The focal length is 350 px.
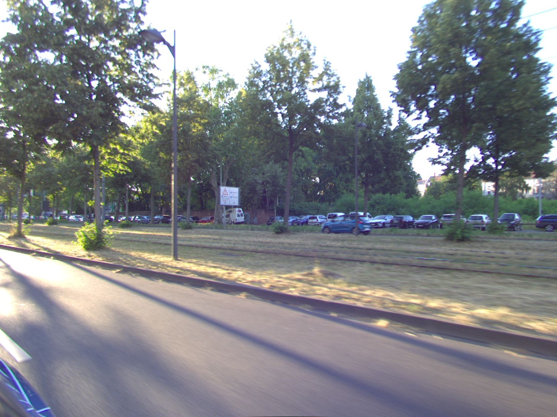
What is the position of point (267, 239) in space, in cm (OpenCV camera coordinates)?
(-58, 165, 1914)

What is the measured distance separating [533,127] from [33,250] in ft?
64.2

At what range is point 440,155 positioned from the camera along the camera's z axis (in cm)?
2603

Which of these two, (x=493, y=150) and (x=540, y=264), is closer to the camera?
(x=540, y=264)

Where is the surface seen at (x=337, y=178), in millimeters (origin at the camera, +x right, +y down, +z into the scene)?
(12211, -6012, 71667)

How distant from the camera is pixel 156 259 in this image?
10337mm

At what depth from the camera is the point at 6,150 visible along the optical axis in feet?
57.2

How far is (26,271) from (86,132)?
4.39 meters

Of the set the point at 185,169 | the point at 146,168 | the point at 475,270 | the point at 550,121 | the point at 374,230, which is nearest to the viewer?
the point at 475,270

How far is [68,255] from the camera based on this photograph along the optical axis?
11.7 m

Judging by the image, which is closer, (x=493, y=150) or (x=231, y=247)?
(x=231, y=247)

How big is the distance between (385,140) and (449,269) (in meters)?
21.3

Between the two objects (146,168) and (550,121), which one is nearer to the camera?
(550,121)

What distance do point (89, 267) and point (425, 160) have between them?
2398 centimetres

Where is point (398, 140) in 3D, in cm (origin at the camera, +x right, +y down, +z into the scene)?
(945, -517, 2690)

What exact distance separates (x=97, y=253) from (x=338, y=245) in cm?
907

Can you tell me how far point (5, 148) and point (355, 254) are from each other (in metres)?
17.4

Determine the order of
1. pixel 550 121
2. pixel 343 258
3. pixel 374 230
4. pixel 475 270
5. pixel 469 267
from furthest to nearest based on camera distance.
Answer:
pixel 374 230 → pixel 550 121 → pixel 343 258 → pixel 469 267 → pixel 475 270

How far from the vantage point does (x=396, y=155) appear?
26372 mm

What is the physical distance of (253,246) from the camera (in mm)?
14245

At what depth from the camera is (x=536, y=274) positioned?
733 cm

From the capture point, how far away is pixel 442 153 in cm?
2600

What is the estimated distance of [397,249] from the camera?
12489 mm
